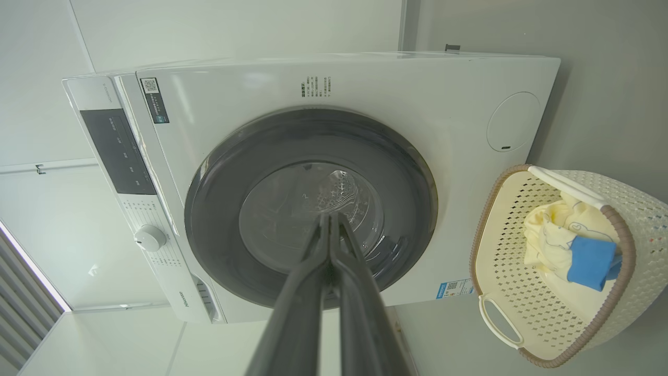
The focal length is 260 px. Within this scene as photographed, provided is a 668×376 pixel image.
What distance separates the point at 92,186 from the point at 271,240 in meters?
0.921

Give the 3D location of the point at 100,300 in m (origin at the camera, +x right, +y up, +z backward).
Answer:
(-1.113, -0.534, -1.195)

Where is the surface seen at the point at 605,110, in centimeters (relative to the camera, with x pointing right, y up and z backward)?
(43.2, 12.4, -38.7)

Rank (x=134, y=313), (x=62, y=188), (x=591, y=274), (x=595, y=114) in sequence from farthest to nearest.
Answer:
(x=134, y=313) → (x=62, y=188) → (x=595, y=114) → (x=591, y=274)

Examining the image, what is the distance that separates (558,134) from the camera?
470 millimetres

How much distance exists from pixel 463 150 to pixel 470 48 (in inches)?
15.63

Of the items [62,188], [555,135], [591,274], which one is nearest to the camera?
[591,274]

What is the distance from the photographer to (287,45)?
90.5 centimetres

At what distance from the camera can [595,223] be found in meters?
0.327

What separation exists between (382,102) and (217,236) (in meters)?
0.380

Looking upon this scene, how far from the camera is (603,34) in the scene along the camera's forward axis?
37.4cm

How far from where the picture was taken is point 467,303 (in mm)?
795

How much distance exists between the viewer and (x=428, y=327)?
1078 mm

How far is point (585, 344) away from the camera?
32.1cm

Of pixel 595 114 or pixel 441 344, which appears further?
pixel 441 344

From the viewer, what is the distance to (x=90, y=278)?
1.140 meters

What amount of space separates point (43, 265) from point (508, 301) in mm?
1730

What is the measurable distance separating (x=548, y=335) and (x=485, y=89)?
1.410ft

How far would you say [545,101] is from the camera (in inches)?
17.97

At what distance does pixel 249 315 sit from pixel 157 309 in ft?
3.016

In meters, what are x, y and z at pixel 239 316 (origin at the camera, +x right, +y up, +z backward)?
(-0.225, -0.310, -0.622)

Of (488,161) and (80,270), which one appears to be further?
(80,270)

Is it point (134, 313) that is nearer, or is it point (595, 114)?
point (595, 114)
